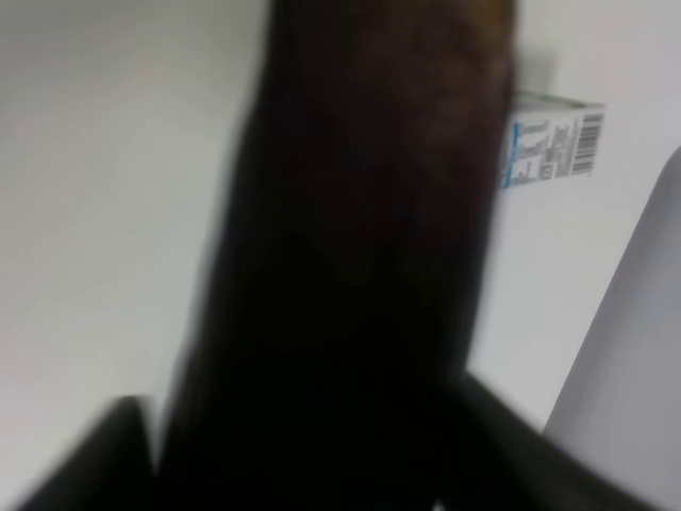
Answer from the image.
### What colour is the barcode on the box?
The barcode has dark bars on a white background.

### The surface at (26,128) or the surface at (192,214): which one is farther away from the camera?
The surface at (192,214) is further away.

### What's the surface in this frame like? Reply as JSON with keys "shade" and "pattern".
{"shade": "pale grey or off-white", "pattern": "plain"}

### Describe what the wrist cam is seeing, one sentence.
A large, dark, blurry object close to the lens blocks the middle of the view, with a small box bearing a barcode partly visible behind it on a pale surface.

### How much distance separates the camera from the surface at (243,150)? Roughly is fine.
Its depth is about 12 inches.

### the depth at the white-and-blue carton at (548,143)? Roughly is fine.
Its depth is about 13 inches.

